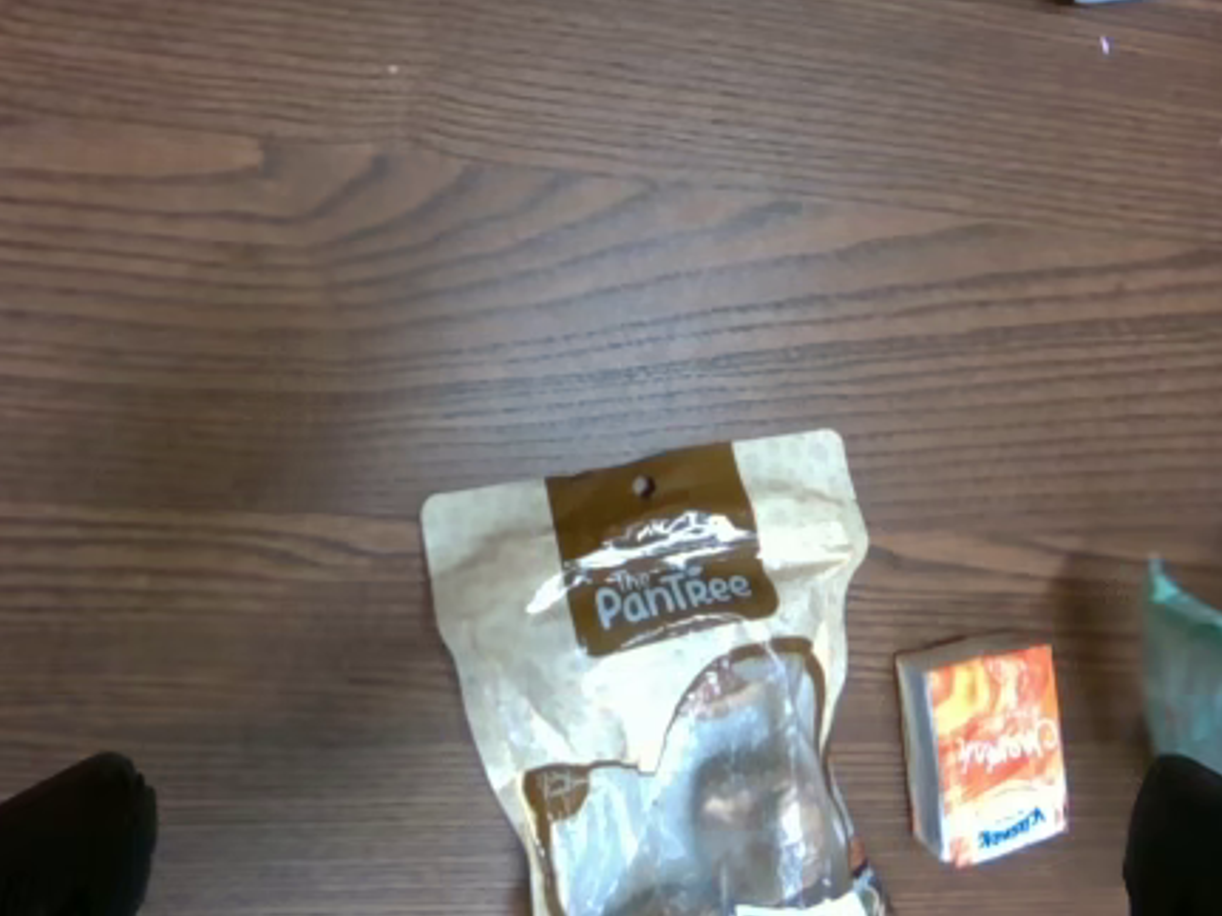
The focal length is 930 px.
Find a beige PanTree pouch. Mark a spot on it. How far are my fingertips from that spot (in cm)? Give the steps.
Where the fingertips would meet: pixel (615, 807), depth ≈ 9.5 cm
Beige PanTree pouch: pixel (636, 579), depth ≈ 30.7 cm
Ahead = object depth - fingertip depth = 30.7 - 9.5 = 21.2 cm
Right of the fingertips ≈ 0.5 cm
Down from the fingertips ≈ -0.1 cm
Total distance = sqrt(ahead^2 + right^2 + down^2) = sqrt(21.2^2 + 0.5^2 + (-0.1)^2) = 21.2 cm
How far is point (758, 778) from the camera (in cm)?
32.1
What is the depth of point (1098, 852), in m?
0.091
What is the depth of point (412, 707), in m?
0.317
